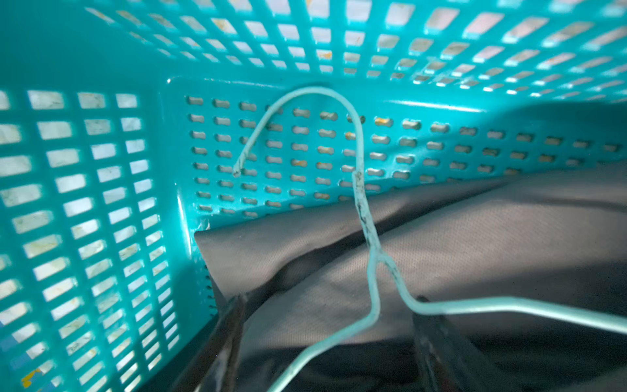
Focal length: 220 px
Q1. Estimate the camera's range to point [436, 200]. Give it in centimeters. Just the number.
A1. 11.7

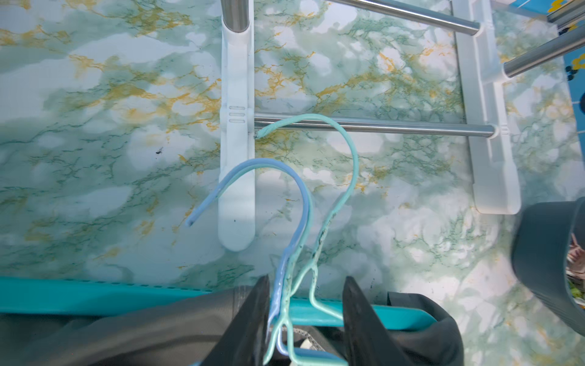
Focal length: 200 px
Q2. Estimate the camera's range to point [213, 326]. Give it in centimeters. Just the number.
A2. 10.7

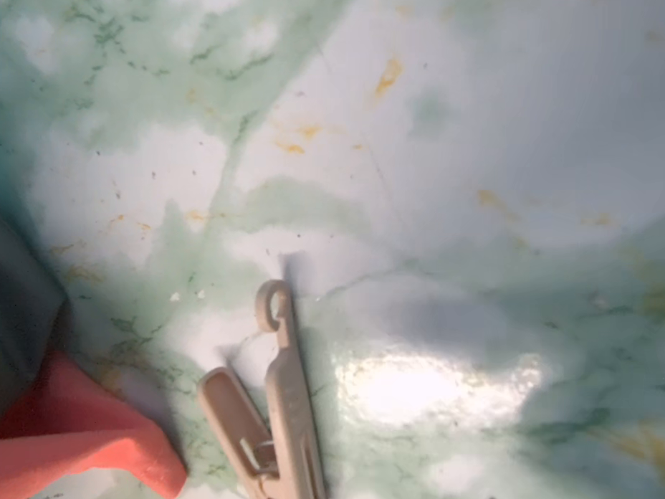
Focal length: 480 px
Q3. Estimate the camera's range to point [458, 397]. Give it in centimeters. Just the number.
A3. 11.1

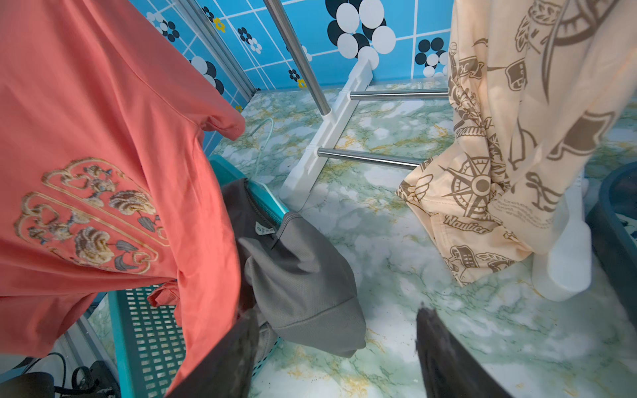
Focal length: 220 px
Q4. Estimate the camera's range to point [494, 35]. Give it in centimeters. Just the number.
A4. 22.5

